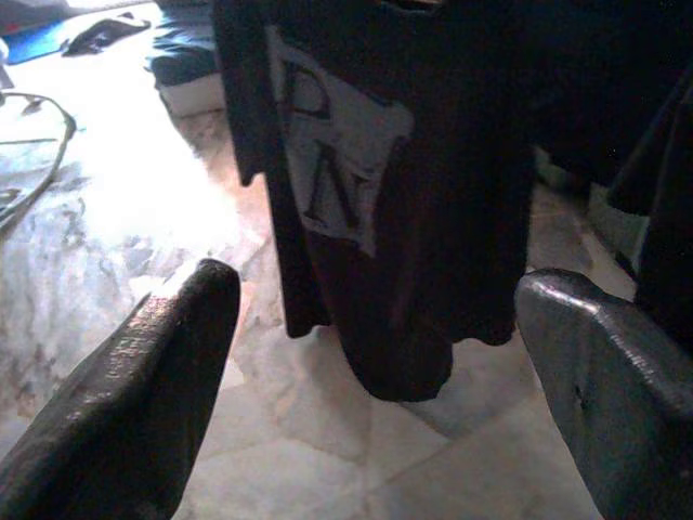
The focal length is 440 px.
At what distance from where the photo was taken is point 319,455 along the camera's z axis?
70.4cm

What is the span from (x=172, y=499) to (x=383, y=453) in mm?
691

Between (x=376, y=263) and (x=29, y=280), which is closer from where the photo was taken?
(x=376, y=263)

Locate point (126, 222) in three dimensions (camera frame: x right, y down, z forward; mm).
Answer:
(-567, -100, 1112)

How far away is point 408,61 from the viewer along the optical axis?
1.215 ft

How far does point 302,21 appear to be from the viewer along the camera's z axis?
416 mm

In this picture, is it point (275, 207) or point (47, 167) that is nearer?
point (275, 207)

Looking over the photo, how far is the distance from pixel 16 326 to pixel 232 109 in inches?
28.92

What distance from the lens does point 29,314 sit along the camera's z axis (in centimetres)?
93.7

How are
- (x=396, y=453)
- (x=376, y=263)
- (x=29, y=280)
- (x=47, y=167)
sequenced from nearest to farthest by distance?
(x=376, y=263) → (x=396, y=453) → (x=29, y=280) → (x=47, y=167)

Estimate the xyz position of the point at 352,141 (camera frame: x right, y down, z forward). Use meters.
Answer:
(0.006, -0.132, 0.478)

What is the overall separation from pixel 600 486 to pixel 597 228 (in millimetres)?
1013

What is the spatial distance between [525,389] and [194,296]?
2.615ft

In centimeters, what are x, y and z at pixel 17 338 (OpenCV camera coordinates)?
(-68.6, 16.0, 90.0)

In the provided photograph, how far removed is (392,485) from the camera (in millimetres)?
668

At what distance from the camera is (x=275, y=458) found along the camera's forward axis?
707 millimetres

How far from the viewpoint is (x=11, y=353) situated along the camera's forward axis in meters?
0.88

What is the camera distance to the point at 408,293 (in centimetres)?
51.4

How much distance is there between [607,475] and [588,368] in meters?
0.02

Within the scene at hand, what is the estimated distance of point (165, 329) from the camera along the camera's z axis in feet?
0.22

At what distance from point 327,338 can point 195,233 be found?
455 mm

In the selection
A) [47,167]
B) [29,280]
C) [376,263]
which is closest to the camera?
[376,263]

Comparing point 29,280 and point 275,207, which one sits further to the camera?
point 29,280
